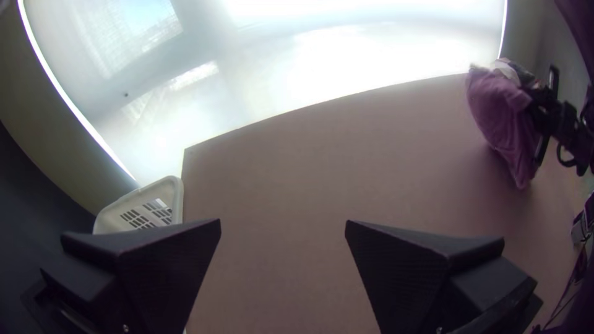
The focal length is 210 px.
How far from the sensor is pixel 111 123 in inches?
21.49

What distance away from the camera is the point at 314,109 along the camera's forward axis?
1.657 ft

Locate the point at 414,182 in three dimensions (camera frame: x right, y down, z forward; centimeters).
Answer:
(23.6, 2.1, 32.9)

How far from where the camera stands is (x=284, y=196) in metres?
0.38

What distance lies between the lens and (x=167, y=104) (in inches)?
22.14

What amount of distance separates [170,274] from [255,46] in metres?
0.57

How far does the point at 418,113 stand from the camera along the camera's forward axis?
0.42m

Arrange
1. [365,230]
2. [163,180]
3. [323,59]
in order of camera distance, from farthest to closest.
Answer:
[323,59] → [163,180] → [365,230]

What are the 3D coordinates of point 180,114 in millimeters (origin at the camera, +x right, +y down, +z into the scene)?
(-316, -176, 599)

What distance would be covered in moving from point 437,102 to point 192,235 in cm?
60.2

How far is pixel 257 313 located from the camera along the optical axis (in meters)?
0.26

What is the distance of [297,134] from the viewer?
0.46 meters

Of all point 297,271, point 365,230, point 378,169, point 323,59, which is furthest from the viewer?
point 323,59

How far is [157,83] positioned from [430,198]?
71.5cm

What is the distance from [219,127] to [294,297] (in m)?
0.56

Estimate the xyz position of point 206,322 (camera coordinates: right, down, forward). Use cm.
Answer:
(-12.2, 24.4, 26.4)

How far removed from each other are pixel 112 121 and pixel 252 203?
59.1 cm

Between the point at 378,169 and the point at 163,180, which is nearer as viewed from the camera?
the point at 378,169

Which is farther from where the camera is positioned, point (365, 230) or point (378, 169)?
point (378, 169)

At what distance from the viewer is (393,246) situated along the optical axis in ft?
0.22

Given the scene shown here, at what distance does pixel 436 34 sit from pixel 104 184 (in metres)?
1.51

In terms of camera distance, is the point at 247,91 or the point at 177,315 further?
the point at 247,91

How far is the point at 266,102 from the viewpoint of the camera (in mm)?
637
